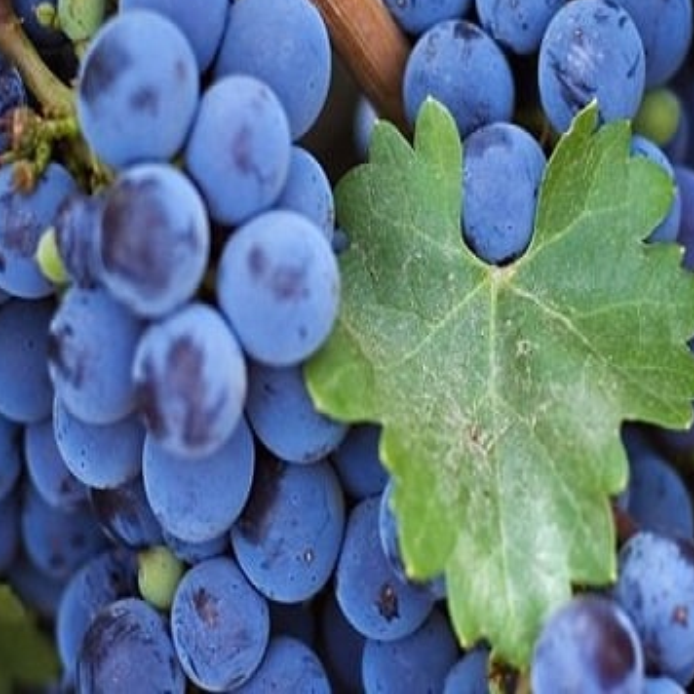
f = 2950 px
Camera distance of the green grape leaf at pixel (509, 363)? 34.2 cm.
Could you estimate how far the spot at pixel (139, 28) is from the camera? 31.5 cm.
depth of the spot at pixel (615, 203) 34.9 cm.
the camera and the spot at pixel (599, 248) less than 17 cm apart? No.
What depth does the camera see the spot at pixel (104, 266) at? 31.2 cm.
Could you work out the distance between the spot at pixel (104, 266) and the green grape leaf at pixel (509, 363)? 5.4 cm.
